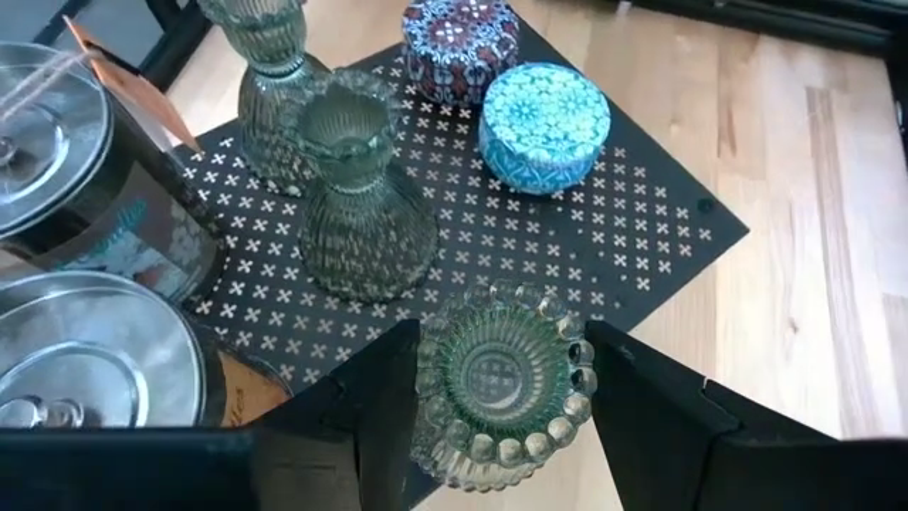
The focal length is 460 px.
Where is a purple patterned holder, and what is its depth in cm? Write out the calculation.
Pixel: (457, 44)
Edges: (407, 53), (517, 53)
Apparent size = 517 − 407 = 110 px
Physical size ≈ 5.6 cm
Depth = focal length × physical size / apparent size = 460 × 5.6 / 110 = 23.4 cm
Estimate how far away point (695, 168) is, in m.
0.430
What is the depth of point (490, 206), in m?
0.242
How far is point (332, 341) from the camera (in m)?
0.207
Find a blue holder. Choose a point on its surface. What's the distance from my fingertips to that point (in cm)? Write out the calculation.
Where the fingertips would meet: pixel (500, 340), depth ≈ 11.0 cm
Blue holder: pixel (542, 125), depth ≈ 21.6 cm
Ahead = object depth − fingertip depth = 21.6 − 11.0 = 10.6 cm
Right of the fingertips ≈ 3.0 cm
Down from the fingertips ≈ -8.3 cm
Distance = √(ahead² + right² + down²) = √(10.6² + 3.0² + (-8.3)²) = 13.8 cm
